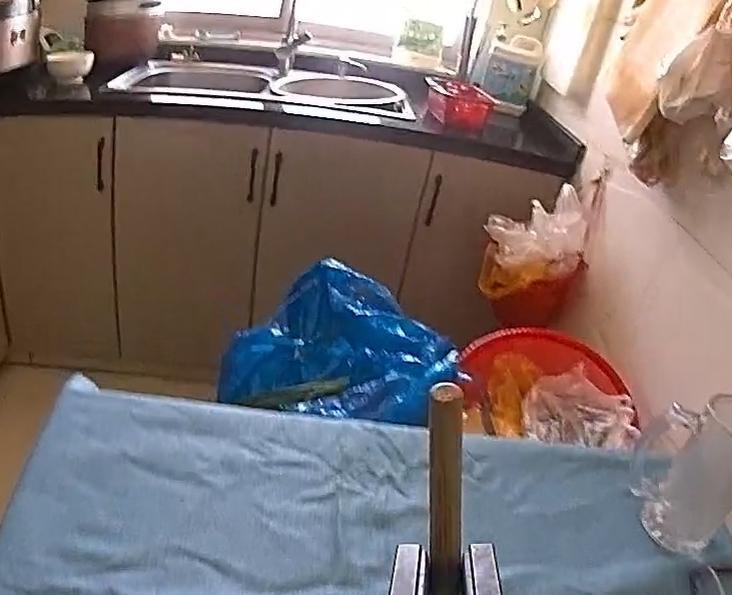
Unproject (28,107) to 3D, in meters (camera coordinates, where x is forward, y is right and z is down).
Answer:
(1.253, -0.798, -0.473)

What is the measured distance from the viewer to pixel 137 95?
1307 millimetres

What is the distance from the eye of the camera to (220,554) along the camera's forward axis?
0.441 m

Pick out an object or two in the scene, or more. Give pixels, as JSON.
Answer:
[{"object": "glass mug", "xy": [712, 483]}]

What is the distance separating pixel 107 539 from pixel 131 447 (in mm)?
103

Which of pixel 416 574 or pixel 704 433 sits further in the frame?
pixel 704 433

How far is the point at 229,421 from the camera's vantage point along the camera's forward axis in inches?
22.41

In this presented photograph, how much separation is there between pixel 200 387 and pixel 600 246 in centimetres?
108.0

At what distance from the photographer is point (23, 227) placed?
140.7 centimetres

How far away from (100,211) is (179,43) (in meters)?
0.626

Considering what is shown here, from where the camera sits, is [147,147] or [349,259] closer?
[147,147]

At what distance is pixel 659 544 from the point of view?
0.518 metres

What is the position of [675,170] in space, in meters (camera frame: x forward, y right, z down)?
(0.960, 0.524, -0.238)

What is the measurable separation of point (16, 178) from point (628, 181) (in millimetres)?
1393

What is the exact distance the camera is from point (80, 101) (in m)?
1.265

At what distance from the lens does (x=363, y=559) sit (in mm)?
460

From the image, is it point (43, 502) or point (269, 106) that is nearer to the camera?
point (43, 502)

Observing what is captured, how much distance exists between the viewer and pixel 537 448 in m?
0.613
